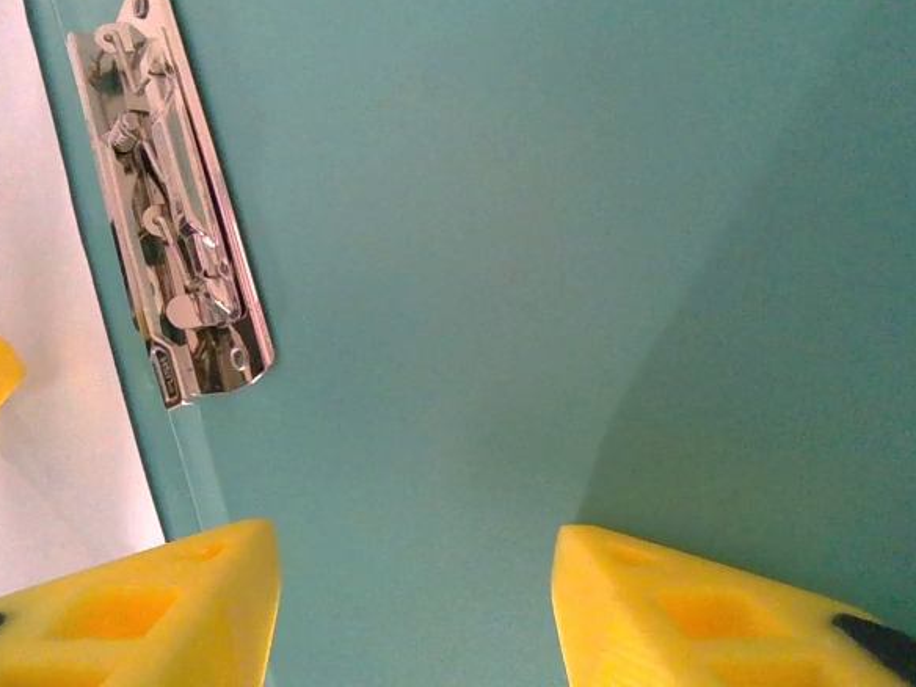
To centre the metal clip mechanism @ (193, 298) in the next shot, should the wrist yaw right or left?
(A) right (B) left
B
Moving the metal clip mechanism @ (193, 298) which way, right or left, would make it more off-centre in the picture?
(A) left (B) right
A
